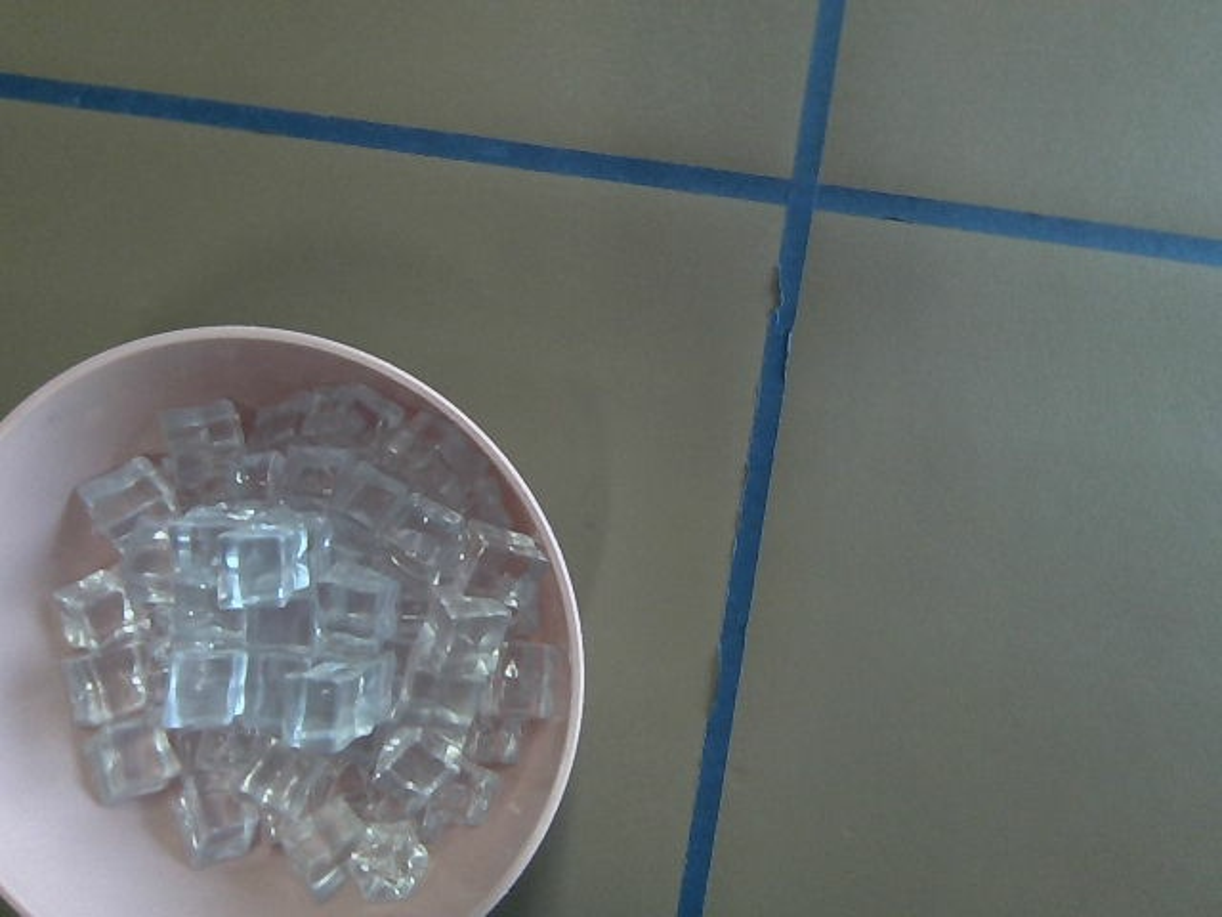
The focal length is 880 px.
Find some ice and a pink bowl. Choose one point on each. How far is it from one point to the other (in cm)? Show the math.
Ice: at (128, 755), depth ≈ 31.1 cm
Pink bowl: at (73, 854), depth ≈ 29.5 cm
Difference in the image plane ≈ 3.0 cm
Depth difference = 31.1 − 29.5 = 1.6 cm
Total distance = √(difference in the image plane² + depth difference²) = √(3.0² + 1.6²) = 3.4 cm
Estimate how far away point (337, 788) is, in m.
0.310
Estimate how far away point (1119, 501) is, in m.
0.343
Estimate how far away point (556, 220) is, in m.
0.347
